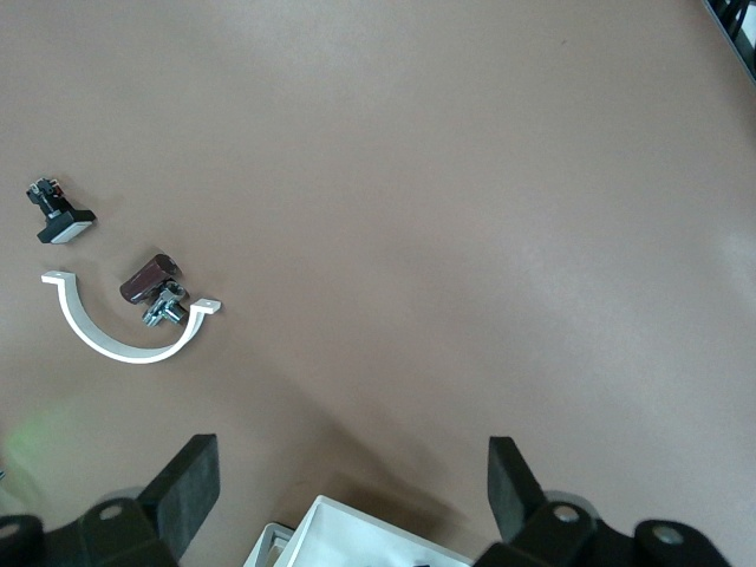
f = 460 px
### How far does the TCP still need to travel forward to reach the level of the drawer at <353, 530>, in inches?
12.7

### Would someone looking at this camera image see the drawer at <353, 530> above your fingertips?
no

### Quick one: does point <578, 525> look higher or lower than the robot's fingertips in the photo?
lower

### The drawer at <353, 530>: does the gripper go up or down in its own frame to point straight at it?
down

